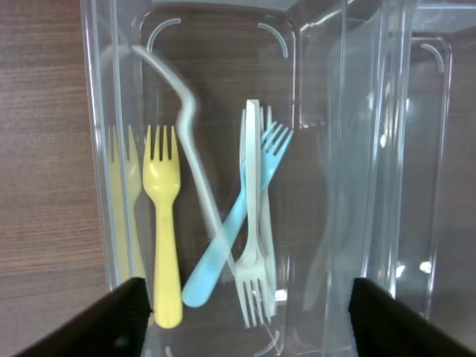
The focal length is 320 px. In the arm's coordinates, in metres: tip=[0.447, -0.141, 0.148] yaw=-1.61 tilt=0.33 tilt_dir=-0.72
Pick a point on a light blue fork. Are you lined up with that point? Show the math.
Light blue fork: pixel (275, 143)
Going straight down, the gripper lands at: (207, 182)
Error right in the picture ≈ 0.053 m
Error up in the picture ≈ 0.029 m
Picture right, in the arm's axes = (cos(yaw), sin(yaw)) = (cos(-1.61), sin(-1.61)) = (-0.039, -0.999)
Picture up, in the arm's axes = (-sin(yaw), cos(yaw)) = (0.999, -0.039)
Move = error right × picture right + error up × picture up = 0.053 × (-0.039, -0.999) + 0.029 × (0.999, -0.039) = (0.027, -0.054) m
Goal = tip + move = (0.447, -0.141) + (0.027, -0.054) = (0.474, -0.195) m
Length of the move = √(0.027² + (-0.054)²) = 0.060 m
Lined up (within 0.02 m)? 0.060 ≥ 0.02, so no
